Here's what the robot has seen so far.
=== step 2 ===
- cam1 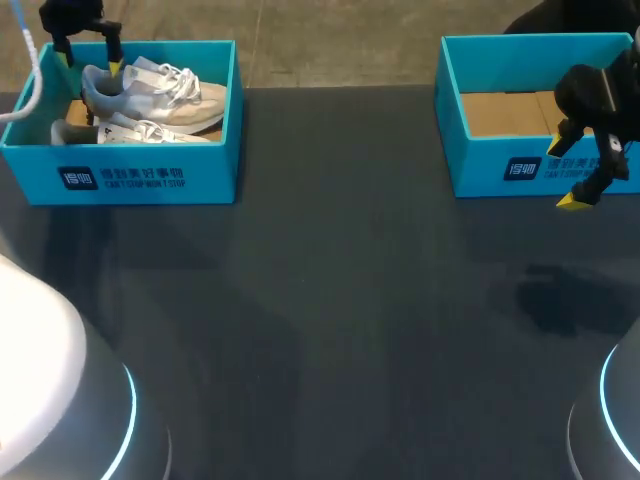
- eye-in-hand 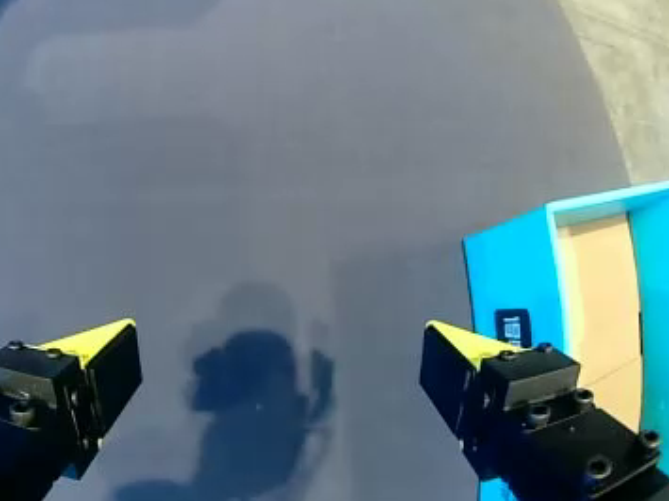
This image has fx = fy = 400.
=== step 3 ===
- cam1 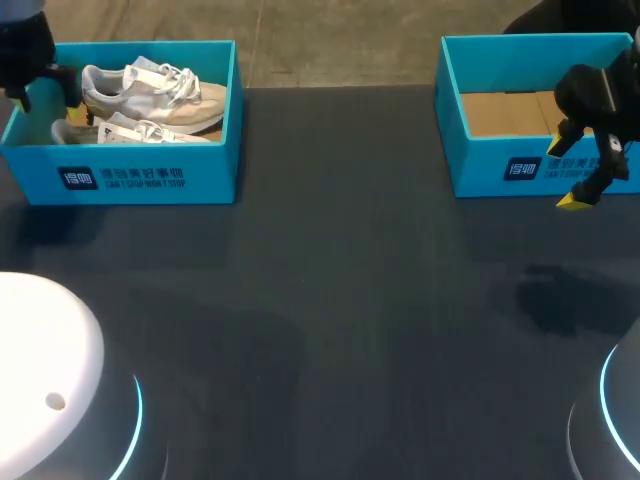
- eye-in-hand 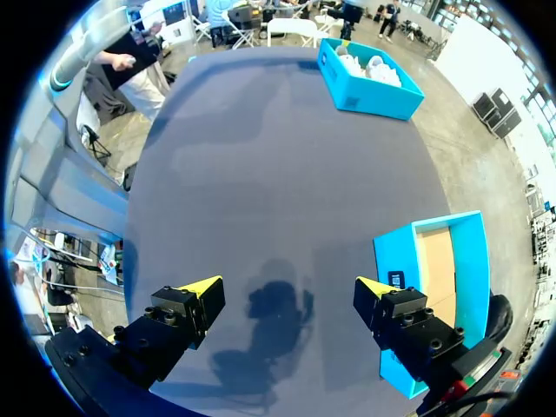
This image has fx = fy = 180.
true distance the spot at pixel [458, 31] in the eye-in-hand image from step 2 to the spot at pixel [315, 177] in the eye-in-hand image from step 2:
29.6 centimeters
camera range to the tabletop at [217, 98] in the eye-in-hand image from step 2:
38.2 centimeters
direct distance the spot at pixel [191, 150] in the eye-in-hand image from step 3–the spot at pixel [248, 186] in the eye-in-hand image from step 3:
20.7 centimeters
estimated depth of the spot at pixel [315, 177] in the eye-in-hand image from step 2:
39.0 centimeters
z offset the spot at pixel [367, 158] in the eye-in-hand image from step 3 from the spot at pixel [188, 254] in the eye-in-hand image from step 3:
10.0 centimeters
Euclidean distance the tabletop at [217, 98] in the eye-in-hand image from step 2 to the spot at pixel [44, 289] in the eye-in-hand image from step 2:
27.4 centimeters
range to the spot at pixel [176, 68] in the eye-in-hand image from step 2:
37.8 centimeters
